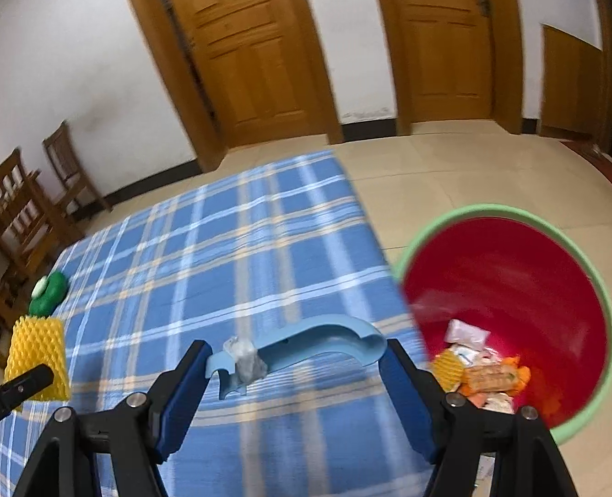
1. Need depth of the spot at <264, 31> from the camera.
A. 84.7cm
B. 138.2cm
B.
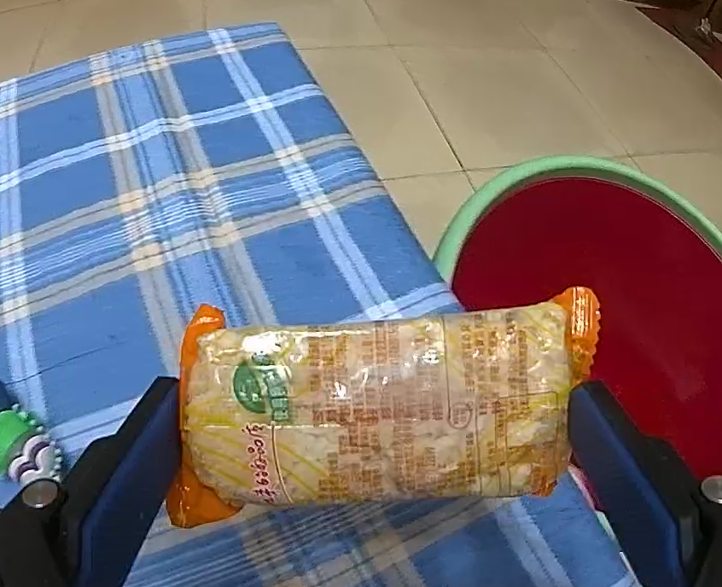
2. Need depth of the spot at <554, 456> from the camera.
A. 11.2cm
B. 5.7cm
A.
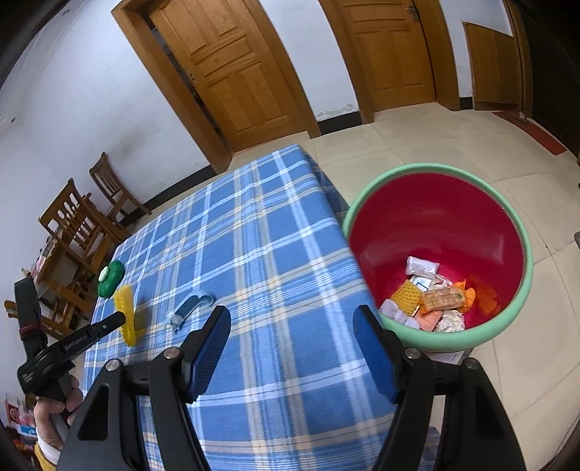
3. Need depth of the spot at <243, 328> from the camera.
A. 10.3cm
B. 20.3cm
B.
